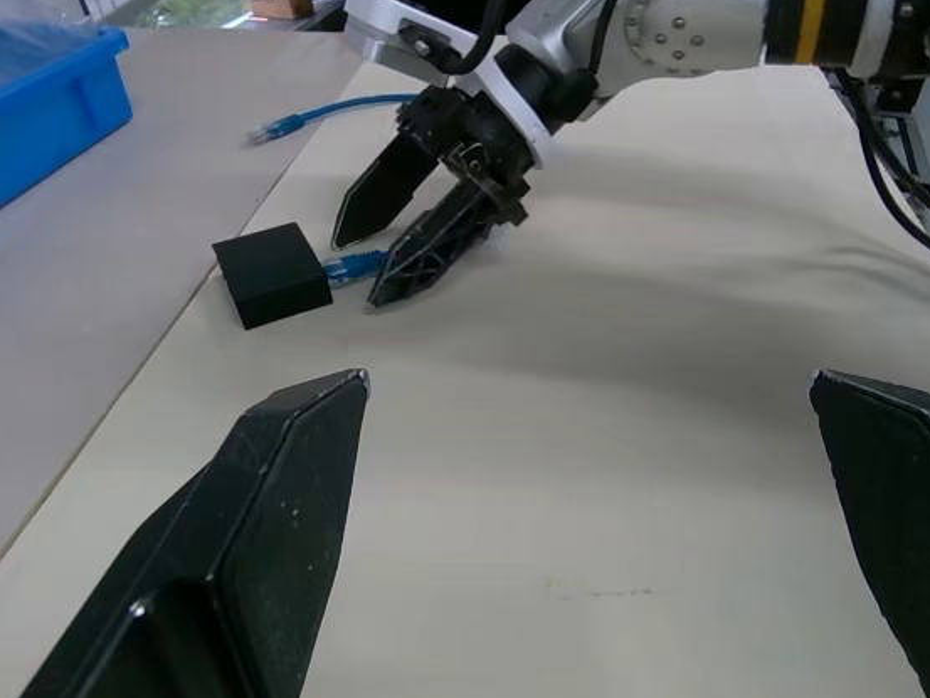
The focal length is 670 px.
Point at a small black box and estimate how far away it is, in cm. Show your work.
Position in the image: (273, 273)
Endpoints: (229, 287), (316, 260)
Apparent span = sqrt((316 - 229)^2 + (287 - 260)^2) = 91 px
Physical span: about 4.2 cm
Distance from the camera = focal length * physical span / apparent span = 670 * 4.2 / 91 = 30.9 cm
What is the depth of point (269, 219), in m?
0.38
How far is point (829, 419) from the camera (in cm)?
9.8
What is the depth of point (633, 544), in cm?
22.7
